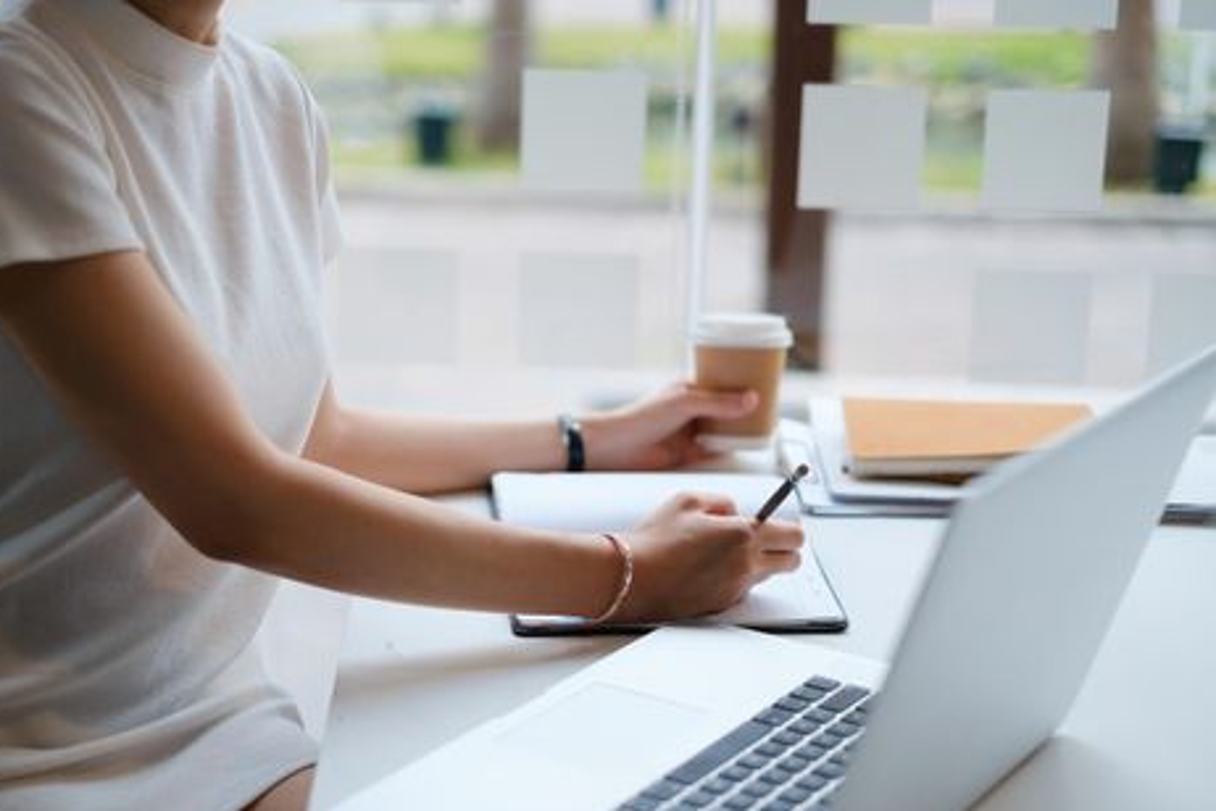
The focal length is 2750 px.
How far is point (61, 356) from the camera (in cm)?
177.4
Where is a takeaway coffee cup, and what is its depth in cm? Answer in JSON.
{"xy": [740, 369], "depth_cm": 229.8}
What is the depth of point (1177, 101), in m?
2.492
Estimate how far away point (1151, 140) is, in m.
2.502
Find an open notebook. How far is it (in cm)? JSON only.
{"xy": [638, 504], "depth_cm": 213.4}
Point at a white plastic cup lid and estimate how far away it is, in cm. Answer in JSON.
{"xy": [743, 330], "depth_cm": 229.6}
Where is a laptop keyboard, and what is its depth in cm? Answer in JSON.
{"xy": [738, 801], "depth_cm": 161.1}
